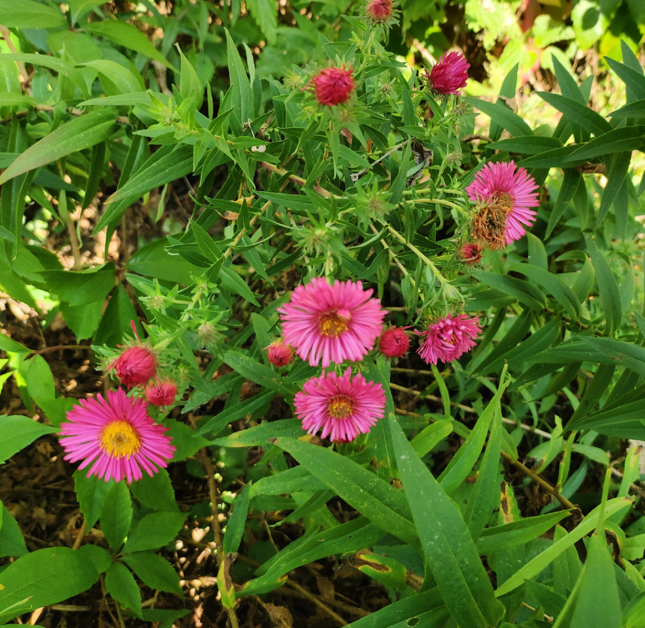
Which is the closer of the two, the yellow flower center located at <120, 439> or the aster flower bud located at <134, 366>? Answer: The aster flower bud.
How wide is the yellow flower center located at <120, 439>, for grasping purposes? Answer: 1.4 cm.
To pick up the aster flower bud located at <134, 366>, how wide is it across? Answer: 1.5 cm.
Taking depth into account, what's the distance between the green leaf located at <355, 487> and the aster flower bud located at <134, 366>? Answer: 7.9 cm.
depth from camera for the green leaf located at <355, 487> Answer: 19.7 cm.
